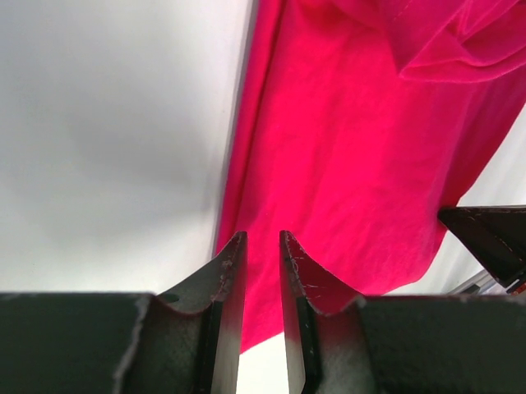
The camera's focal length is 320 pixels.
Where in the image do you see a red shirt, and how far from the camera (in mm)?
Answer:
353,163, 192 mm
